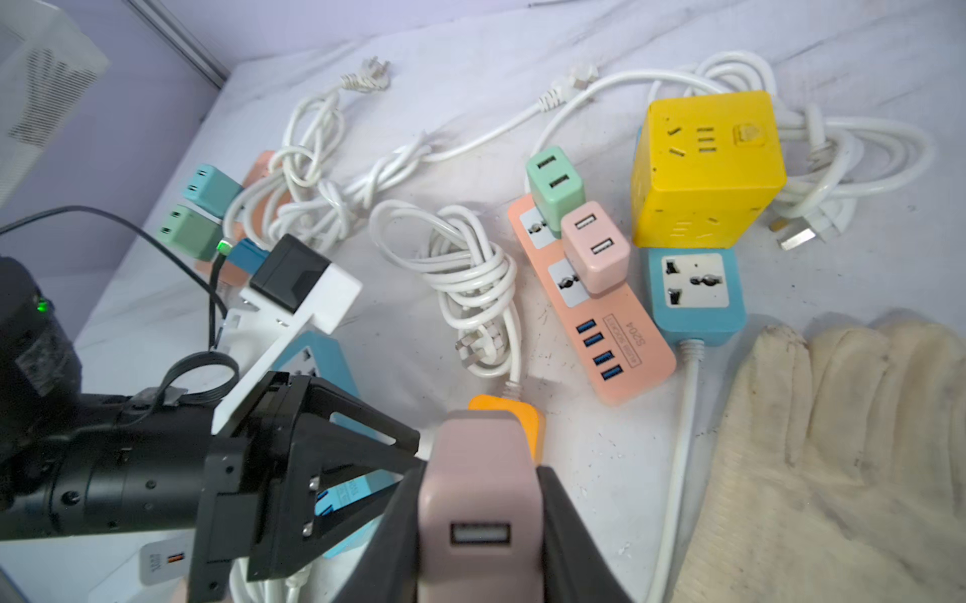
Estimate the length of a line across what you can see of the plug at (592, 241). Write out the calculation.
Real span ≈ 5.1 cm
Edges: (573, 210), (618, 285)
Apparent span = √((618 - 573)² + (285 - 210)²) = 87 px
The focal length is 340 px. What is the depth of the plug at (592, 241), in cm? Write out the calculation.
Depth = focal length · real span / apparent span = 340 · 5.1 / 87 = 19.9 cm
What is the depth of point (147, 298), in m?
0.45
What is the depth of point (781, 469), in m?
0.18
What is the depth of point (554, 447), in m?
0.23
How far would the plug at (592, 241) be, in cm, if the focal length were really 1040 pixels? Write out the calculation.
Depth = focal length · real span / apparent span = 1040 · 5.1 / 87 = 61.0 cm
